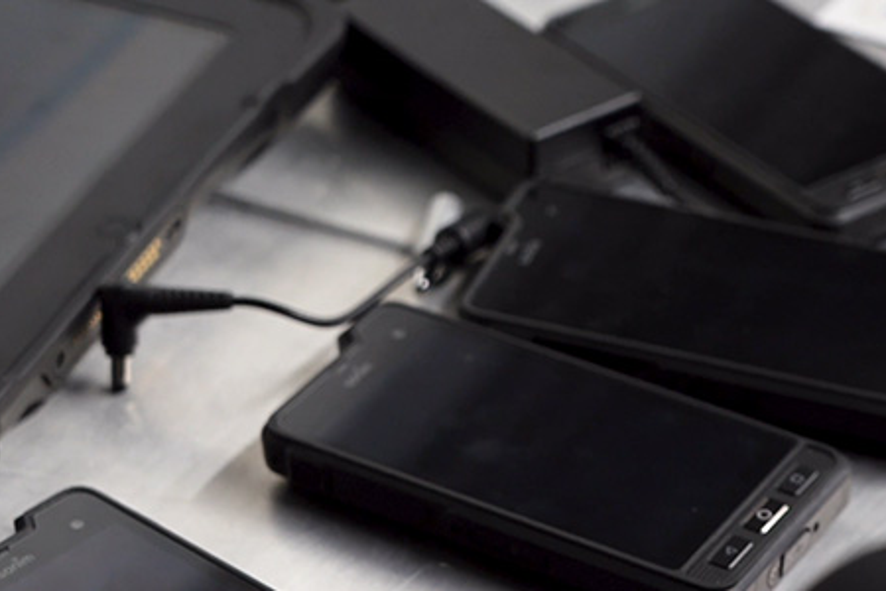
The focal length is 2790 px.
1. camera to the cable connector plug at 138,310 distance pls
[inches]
The camera is 29.5in from the cable connector plug at 138,310.
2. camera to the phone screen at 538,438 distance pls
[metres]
Roughly 0.722m.
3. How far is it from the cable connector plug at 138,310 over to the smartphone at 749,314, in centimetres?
The distance is about 16.5cm.
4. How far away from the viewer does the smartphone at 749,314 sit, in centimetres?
76.8cm.
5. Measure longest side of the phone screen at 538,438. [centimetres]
11.8cm or so.
